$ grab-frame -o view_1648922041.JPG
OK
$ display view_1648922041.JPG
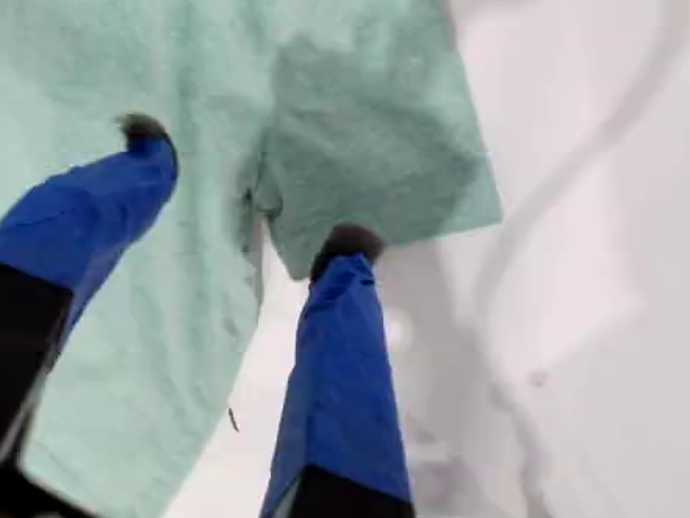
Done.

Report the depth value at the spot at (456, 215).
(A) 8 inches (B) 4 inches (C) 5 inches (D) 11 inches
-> D
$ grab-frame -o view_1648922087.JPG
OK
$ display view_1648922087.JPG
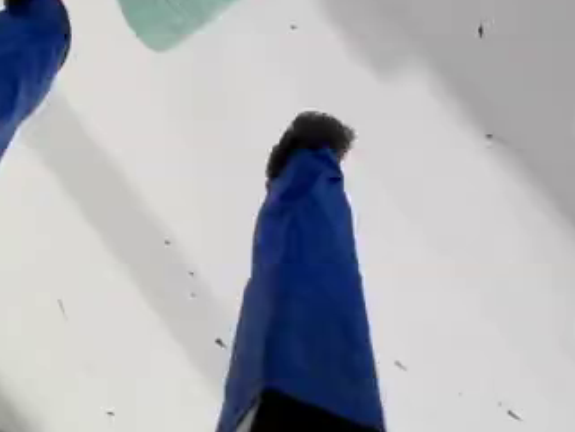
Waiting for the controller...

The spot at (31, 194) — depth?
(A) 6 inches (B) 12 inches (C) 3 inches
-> B
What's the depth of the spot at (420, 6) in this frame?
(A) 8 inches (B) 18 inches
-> A
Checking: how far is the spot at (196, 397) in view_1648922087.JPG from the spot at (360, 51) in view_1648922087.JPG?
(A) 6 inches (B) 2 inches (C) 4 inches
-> A
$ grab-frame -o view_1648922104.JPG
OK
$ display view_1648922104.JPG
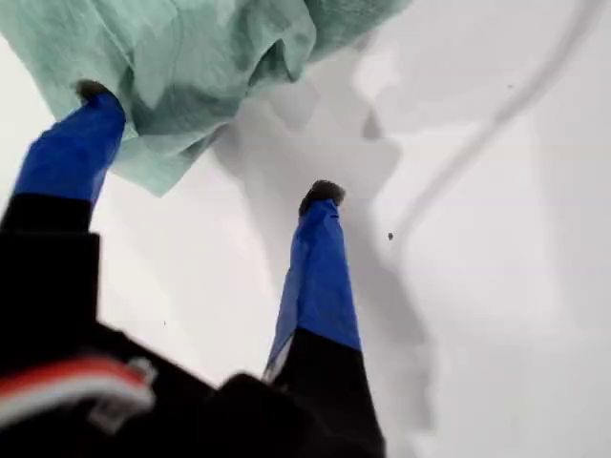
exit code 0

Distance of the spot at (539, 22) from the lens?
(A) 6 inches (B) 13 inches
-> A
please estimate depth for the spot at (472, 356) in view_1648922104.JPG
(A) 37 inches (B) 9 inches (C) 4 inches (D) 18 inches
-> B
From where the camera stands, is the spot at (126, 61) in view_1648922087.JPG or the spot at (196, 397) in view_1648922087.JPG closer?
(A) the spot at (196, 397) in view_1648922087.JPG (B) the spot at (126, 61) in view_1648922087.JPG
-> B
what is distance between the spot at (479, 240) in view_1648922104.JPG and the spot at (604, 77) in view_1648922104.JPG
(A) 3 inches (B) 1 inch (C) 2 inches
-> A
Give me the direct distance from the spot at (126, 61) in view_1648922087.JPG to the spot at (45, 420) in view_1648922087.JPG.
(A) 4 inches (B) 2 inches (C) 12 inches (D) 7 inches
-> D
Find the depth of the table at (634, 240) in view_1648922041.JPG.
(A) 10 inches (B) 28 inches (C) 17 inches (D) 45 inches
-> A
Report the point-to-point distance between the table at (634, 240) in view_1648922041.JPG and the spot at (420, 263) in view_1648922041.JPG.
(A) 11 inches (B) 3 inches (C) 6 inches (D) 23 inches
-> B
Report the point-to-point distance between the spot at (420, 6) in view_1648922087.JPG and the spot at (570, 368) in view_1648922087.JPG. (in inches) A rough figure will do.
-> 4 inches
